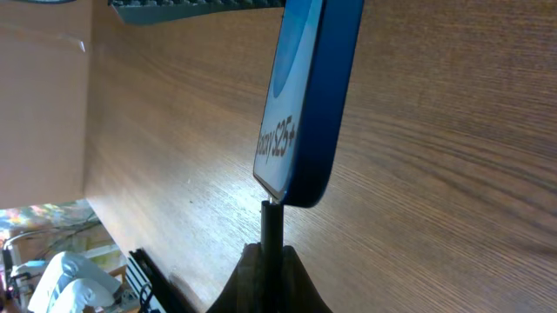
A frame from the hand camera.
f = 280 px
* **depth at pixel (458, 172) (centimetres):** 18.5
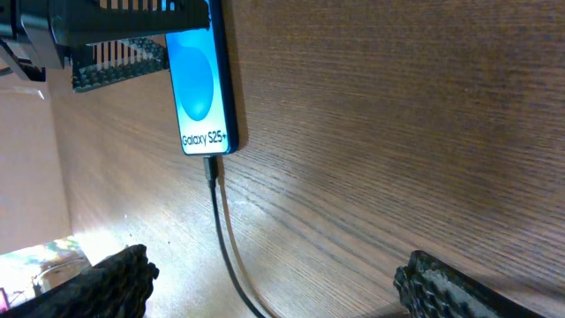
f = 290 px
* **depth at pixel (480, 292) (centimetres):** 6.3
